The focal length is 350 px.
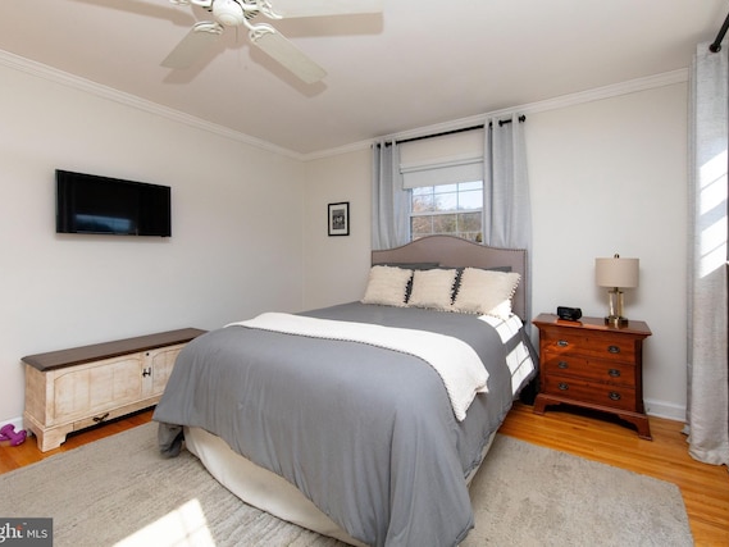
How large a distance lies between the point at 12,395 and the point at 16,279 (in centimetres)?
80

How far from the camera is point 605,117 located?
286cm

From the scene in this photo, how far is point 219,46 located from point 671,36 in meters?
2.89

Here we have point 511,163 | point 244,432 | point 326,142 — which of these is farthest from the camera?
point 326,142

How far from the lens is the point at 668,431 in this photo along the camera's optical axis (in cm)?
243

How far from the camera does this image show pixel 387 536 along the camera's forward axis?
3.86 ft

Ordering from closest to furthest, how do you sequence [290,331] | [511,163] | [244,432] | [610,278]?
[244,432] < [290,331] < [610,278] < [511,163]

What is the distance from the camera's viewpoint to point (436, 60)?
2465 millimetres

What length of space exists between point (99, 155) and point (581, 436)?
4.19 m

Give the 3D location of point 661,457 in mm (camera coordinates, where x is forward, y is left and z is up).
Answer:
(2096, -1819, -1128)

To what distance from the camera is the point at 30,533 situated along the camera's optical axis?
5.24ft

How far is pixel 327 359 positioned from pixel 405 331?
0.55m

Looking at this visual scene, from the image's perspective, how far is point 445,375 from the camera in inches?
57.7

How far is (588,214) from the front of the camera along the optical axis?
2.92 meters

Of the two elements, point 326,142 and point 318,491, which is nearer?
point 318,491

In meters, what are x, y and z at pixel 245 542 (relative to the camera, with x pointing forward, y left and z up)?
(1.52, 0.51, -1.15)

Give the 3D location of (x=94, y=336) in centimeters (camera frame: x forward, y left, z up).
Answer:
(285, 214, -50)

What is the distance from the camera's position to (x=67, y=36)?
7.36ft

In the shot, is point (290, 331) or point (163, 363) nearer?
point (290, 331)

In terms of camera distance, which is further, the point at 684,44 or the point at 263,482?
the point at 684,44

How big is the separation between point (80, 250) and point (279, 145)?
238cm

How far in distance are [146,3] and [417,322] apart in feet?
7.87

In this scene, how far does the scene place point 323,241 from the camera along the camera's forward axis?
462cm
